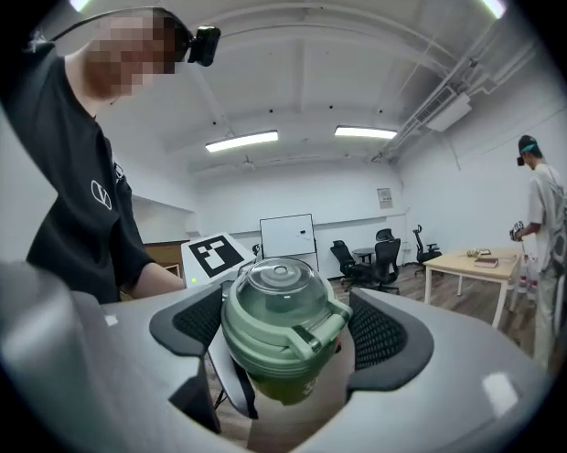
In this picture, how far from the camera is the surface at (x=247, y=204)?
11.2 ft
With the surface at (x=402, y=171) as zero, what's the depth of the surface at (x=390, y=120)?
-3.1 ft
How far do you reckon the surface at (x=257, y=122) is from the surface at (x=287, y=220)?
7.1 ft
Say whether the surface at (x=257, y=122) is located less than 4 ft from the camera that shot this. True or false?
False
